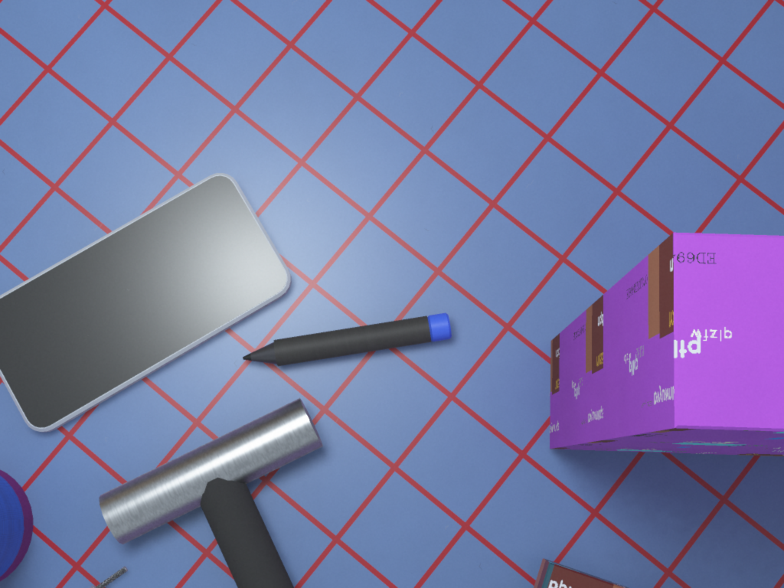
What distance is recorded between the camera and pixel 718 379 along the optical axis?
324 mm

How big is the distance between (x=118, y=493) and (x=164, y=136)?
0.622 ft

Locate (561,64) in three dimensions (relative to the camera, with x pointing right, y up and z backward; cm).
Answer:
(9.1, 12.4, -62.5)

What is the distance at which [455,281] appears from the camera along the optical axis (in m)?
0.607

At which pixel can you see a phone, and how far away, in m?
(135,302), 0.599 m

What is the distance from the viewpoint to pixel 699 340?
12.82 inches

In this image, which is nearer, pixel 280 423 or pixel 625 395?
pixel 625 395

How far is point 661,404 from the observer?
340 millimetres

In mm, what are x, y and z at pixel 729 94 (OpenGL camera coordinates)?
(181, 107, -622)

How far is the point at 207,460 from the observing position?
568mm

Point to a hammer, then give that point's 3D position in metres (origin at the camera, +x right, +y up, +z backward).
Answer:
[220,492], at (-0.084, -0.097, -0.566)

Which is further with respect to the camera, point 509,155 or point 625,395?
point 509,155

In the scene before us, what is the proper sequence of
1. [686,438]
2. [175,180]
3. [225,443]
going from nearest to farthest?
[686,438]
[225,443]
[175,180]

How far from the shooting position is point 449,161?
24.30 inches

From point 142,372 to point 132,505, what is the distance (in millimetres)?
69

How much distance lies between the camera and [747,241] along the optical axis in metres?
0.330

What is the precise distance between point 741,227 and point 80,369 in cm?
35.2

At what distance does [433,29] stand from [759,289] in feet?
1.124

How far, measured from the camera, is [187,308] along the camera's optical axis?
59.8 cm
